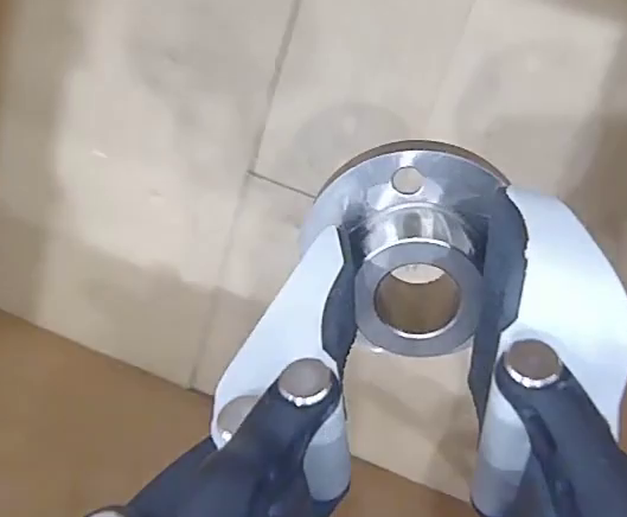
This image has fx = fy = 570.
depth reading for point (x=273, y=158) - 0.235 m
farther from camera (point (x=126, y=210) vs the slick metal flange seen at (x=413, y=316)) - point (x=126, y=210)
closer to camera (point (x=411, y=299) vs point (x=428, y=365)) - point (x=411, y=299)
